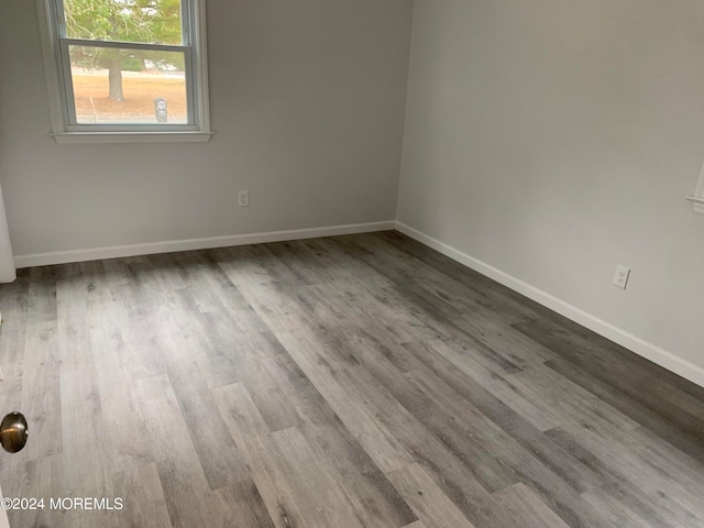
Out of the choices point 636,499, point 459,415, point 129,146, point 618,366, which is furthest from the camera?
point 129,146

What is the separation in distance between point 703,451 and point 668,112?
149cm

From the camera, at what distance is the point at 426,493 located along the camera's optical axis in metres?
1.73

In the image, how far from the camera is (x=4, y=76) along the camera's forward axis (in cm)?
300

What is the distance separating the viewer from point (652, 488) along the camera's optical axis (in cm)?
181

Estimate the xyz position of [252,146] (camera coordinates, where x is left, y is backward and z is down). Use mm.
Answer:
(732, -3824, -861)

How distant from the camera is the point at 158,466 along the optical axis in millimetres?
1779

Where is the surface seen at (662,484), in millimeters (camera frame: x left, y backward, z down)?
(-1093, -1831, 776)

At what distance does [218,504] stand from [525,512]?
0.98 metres

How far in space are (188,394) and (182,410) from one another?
0.37 ft

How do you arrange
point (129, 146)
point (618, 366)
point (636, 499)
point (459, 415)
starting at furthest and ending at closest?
point (129, 146) → point (618, 366) → point (459, 415) → point (636, 499)

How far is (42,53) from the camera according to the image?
120 inches

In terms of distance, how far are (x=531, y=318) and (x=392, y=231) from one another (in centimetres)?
177

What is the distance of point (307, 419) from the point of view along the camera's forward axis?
81.4 inches

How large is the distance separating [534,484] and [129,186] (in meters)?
3.04

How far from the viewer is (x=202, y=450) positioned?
6.13 feet

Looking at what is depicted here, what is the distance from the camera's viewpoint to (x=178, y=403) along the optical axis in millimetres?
2125

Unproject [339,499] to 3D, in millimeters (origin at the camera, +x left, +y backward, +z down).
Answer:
(41, -1688, 765)

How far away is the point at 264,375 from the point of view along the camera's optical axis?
7.68 feet

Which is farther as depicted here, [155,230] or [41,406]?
[155,230]

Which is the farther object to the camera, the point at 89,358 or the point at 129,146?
the point at 129,146

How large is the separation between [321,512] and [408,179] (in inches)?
125
